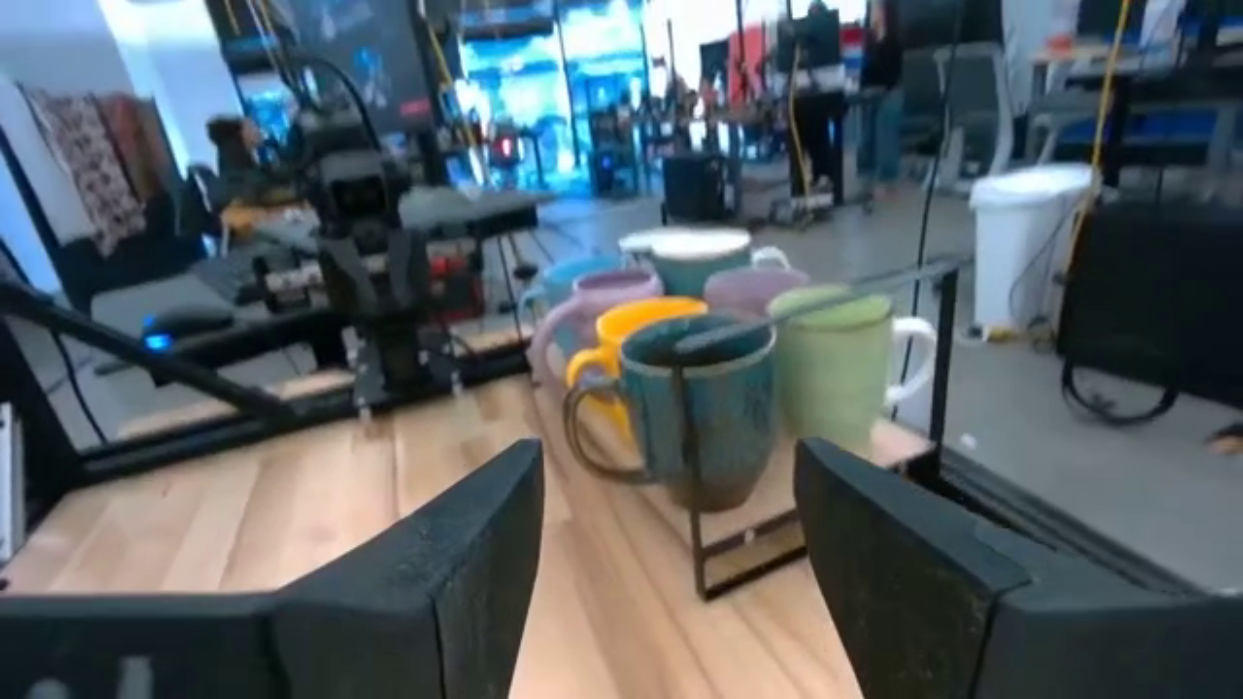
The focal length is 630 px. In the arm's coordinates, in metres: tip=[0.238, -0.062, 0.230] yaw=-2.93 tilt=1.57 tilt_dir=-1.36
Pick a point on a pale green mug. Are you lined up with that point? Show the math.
Pale green mug: pixel (836, 342)
Spot straight below the gripper: below the picture
Offset right in the picture ≈ 0.121 m
Offset up in the picture ≈ 0.297 m
Picture right, in the arm's axes = (cos(yaw), sin(yaw)) = (cos(-2.93), sin(-2.93)) = (-0.978, -0.210)
Picture up, in the arm's axes = (-sin(yaw), cos(yaw)) = (0.210, -0.978)
Move = offset right × picture right + offset up × picture up = 0.121 × (-0.978, -0.210) + 0.297 × (0.210, -0.978) = (-0.056, -0.316) m
Target = tip + move = (0.238, -0.062) + (-0.056, -0.316) = (0.182, -0.378) m
Distance to move = √((-0.056)² + (-0.316)²) = 0.321 m
Lined up (within 0.02 m)? 0.321 ≥ 0.02, so no
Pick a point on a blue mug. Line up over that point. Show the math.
Blue mug: pixel (727, 371)
Spot straight below the gripper: below the picture
Offset right in the picture ≈ 0.040 m
Offset up in the picture ≈ 0.235 m
Picture right, in the arm's axes = (cos(yaw), sin(yaw)) = (cos(-2.93), sin(-2.93)) = (-0.978, -0.210)
Picture up, in the arm's axes = (-sin(yaw), cos(yaw)) = (0.210, -0.978)
Move = offset right × picture right + offset up × picture up = 0.040 × (-0.978, -0.210) + 0.235 × (0.210, -0.978) = (0.010, -0.238) m
Target = tip + move = (0.238, -0.062) + (0.010, -0.238) = (0.248, -0.300) m
Distance to move = √(0.010² + (-0.238)²) = 0.238 m
Lined up before the move (within 0.02 m)? 0.238 ≥ 0.02, so no
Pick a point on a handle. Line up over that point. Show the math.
Handle: pixel (913, 329)
Spot straight below the gripper: below the picture
Offset right in the picture ≈ 0.184 m
Offset up in the picture ≈ 0.325 m
Picture right, in the arm's axes = (cos(yaw), sin(yaw)) = (cos(-2.93), sin(-2.93)) = (-0.978, -0.210)
Picture up, in the arm's axes = (-sin(yaw), cos(yaw)) = (0.210, -0.978)
Move = offset right × picture right + offset up × picture up = 0.184 × (-0.978, -0.210) + 0.325 × (0.210, -0.978) = (-0.112, -0.356) m
Target = tip + move = (0.238, -0.062) + (-0.112, -0.356) = (0.126, -0.418) m
Distance to move = √((-0.112)² + (-0.356)²) = 0.373 m
Lined up before the move (within 0.02 m)? 0.373 ≥ 0.02, so no
